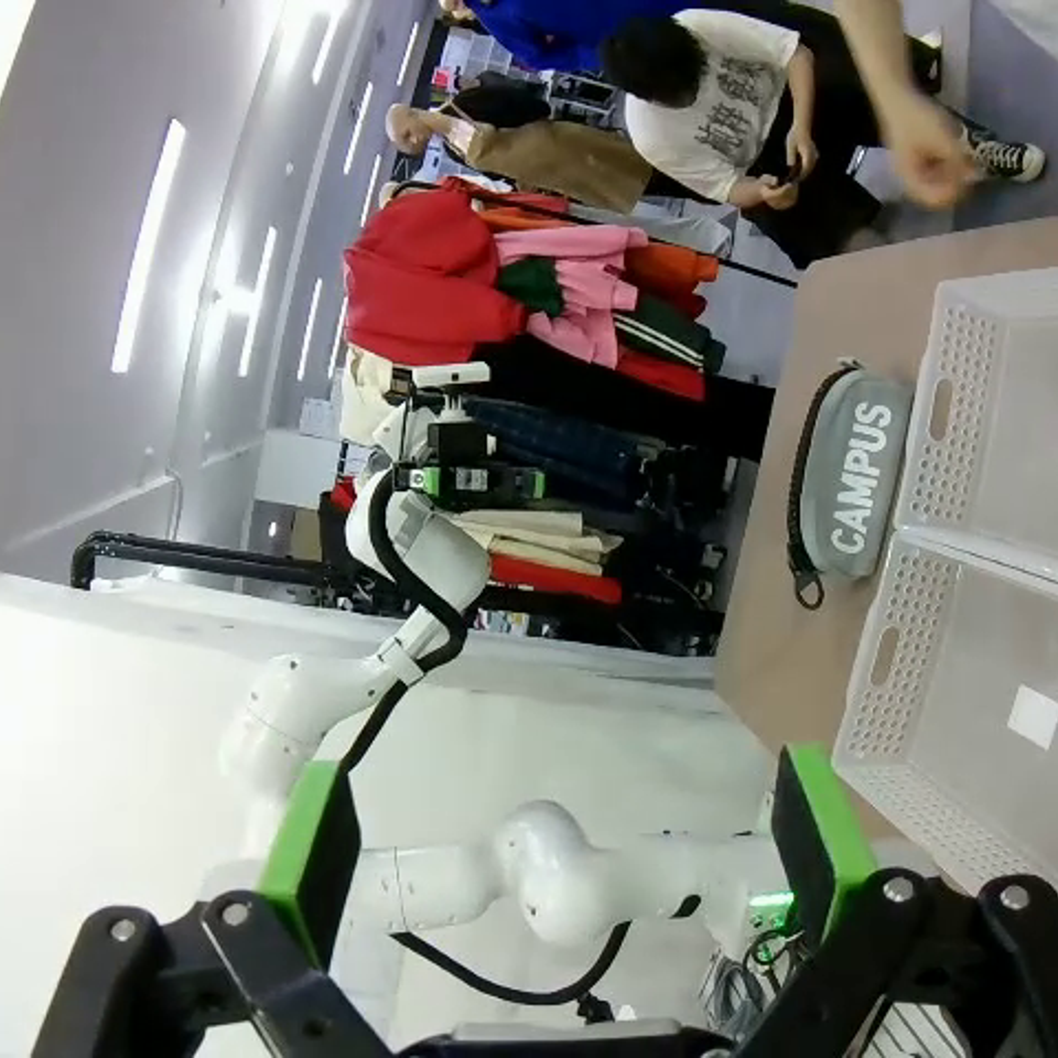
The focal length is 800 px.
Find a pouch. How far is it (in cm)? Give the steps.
Pixel: (858, 472)
Edge pixels: (819, 607), (866, 369)
Size in pixels = sqrt((866 - 819)**2 + (607 - 369)**2) = 243 px
Real size ~ 23.7 cm
Distance from the camera = focal length * real size / size in pixels = 800 * 23.7 / 243 = 78.0 cm
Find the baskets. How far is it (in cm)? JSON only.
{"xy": [882, 686], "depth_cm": 62.9}
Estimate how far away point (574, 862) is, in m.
0.885
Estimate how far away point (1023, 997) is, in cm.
8.0
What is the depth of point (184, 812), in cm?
187.1
